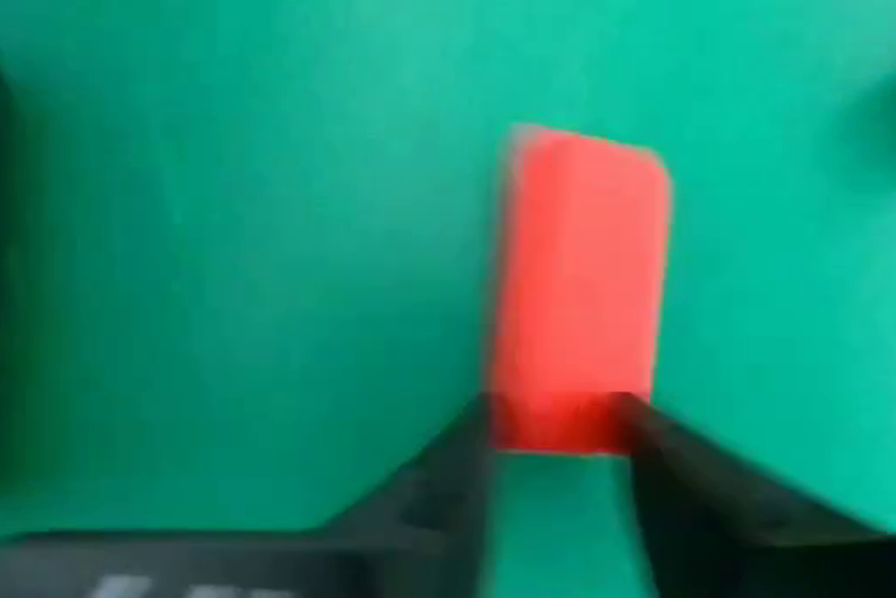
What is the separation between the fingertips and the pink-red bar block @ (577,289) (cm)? approximately 2.4 centimetres
